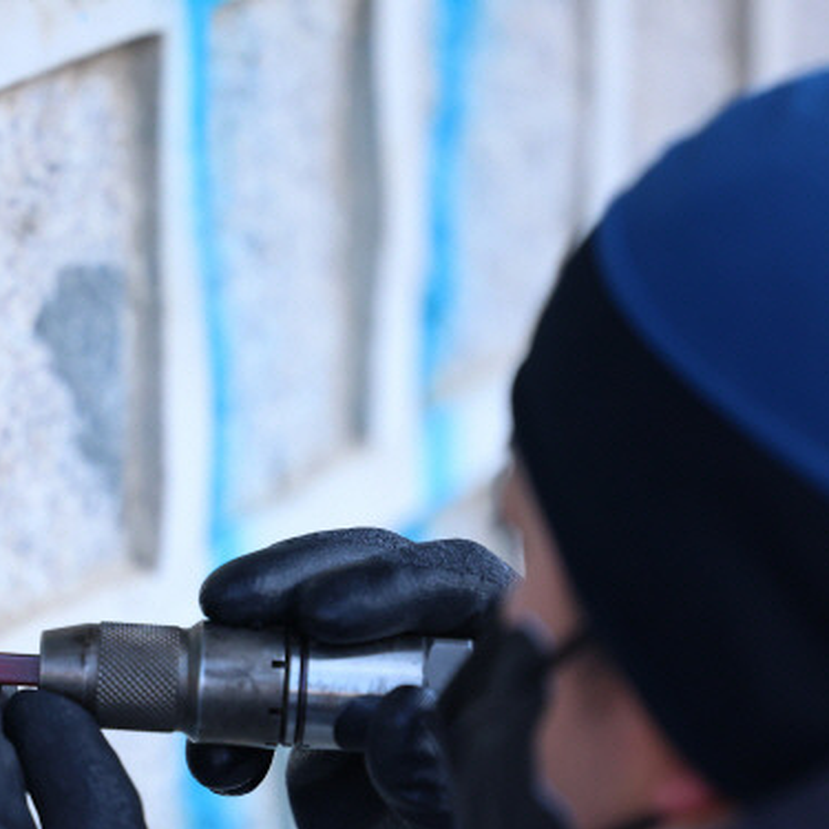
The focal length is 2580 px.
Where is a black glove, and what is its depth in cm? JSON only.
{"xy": [399, 754], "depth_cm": 101.2}
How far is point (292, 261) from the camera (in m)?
1.51
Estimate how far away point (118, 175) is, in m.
1.29
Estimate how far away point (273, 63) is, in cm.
144.6
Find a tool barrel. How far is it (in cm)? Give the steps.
Location: (120, 673)
Edge pixels: (40, 651), (189, 690)
Size in the image = sqrt((189 - 40)**2 + (690 - 651)**2) = 154 px
Physical size ~ 5.9 cm
Distance = focal length * physical size / size in the image = 2580 * 5.9 / 154 = 98.8 cm
